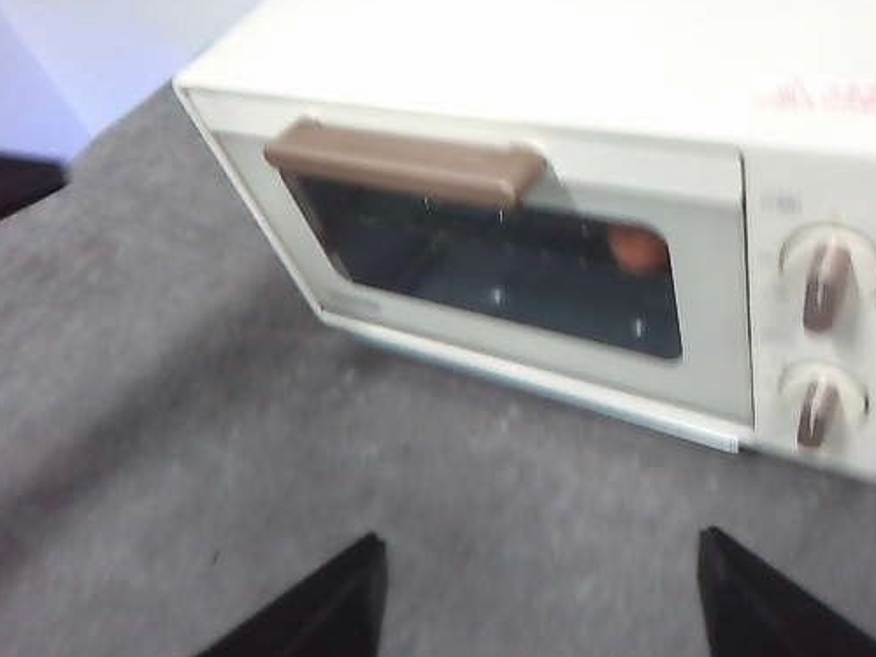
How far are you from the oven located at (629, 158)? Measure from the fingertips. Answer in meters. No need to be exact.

0.21m

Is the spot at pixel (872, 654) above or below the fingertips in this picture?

below

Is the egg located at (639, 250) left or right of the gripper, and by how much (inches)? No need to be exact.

right 2in

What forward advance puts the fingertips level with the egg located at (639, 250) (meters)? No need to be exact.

0.25m

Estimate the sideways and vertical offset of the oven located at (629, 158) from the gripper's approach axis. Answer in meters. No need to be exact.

right 0.03m, up 0.04m

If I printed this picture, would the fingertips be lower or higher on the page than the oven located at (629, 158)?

lower

